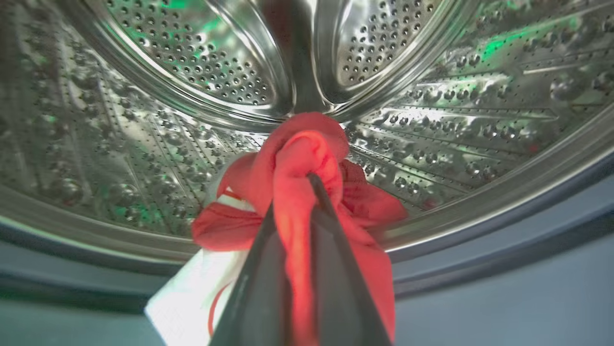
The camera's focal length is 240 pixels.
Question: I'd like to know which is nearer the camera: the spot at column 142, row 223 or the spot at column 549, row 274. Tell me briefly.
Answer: Should be the spot at column 549, row 274.

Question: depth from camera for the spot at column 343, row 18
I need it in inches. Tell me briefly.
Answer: That's 13.4 inches.

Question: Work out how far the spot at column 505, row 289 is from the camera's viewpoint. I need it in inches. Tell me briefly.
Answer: The spot at column 505, row 289 sits about 5.1 inches away.

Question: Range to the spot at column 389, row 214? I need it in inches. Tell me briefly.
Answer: Looks like 8.9 inches.

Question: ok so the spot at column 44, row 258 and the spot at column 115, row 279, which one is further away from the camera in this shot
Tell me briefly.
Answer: It would be the spot at column 115, row 279.

